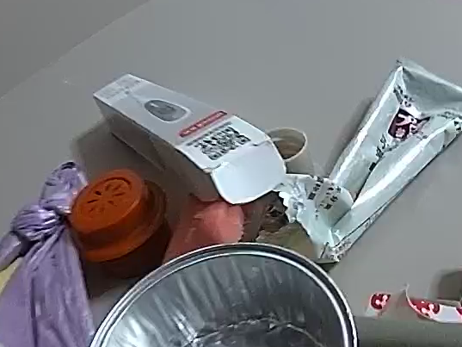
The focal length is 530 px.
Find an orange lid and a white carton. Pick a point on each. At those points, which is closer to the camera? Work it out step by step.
Orange lid: at (118, 211), depth: about 19.9 cm
White carton: at (208, 148), depth: about 17.8 cm
Depths: 17.8 < 19.9
Closer: white carton
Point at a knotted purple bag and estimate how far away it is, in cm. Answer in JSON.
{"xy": [41, 319], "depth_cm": 18.9}
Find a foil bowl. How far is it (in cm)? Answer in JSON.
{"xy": [247, 331], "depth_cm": 17.2}
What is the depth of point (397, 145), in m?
0.220
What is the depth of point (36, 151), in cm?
31.4
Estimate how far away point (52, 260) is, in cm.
20.7
